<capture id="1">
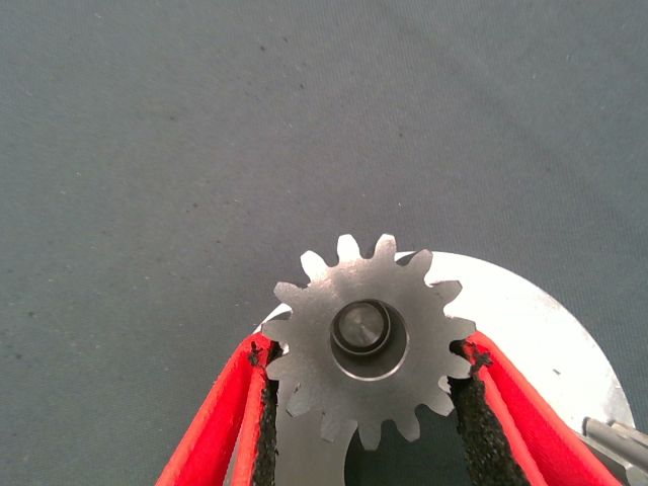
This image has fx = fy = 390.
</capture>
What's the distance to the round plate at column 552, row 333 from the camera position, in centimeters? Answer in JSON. {"result_cm": 12.7}
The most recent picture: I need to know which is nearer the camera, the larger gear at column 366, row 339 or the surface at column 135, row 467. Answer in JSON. {"result": "larger gear at column 366, row 339"}
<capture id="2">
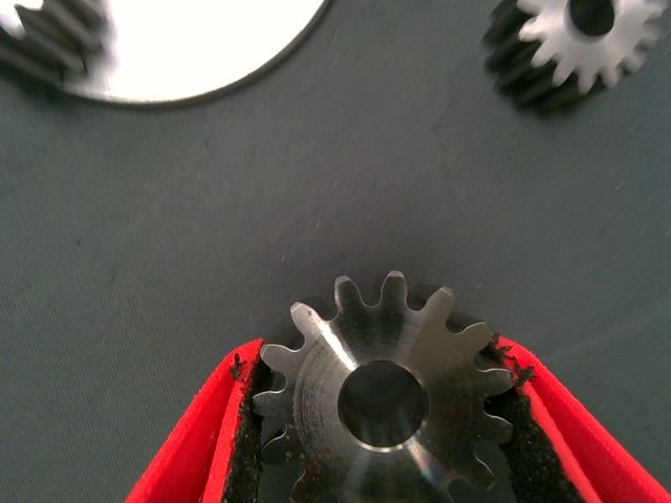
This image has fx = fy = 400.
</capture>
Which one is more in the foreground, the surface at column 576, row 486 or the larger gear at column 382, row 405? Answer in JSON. {"result": "surface at column 576, row 486"}
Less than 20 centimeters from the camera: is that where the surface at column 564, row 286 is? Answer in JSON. {"result": true}
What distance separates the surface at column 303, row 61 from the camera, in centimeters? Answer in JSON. {"result_cm": 13.5}
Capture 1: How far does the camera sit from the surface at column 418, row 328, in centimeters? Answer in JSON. {"result_cm": 7.5}
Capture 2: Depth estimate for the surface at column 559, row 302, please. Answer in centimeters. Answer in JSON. {"result_cm": 14.8}
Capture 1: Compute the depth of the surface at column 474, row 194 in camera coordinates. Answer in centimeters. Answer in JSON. {"result_cm": 13.6}
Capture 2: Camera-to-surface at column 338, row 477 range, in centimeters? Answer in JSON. {"result_cm": 7.3}
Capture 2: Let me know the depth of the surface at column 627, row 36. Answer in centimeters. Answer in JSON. {"result_cm": 11.6}
